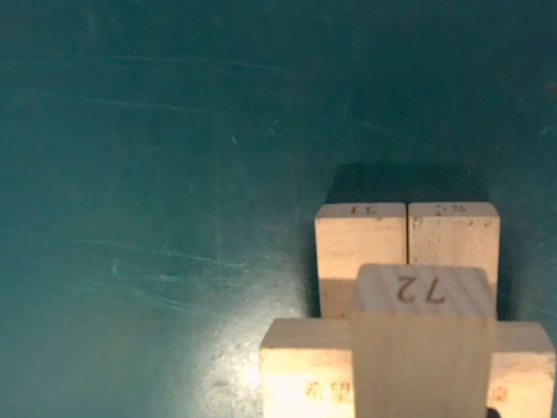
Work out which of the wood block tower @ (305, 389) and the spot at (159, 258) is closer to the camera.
wood block tower @ (305, 389)
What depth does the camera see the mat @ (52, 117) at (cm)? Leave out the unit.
14
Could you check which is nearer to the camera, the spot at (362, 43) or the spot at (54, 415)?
spot at (362, 43)
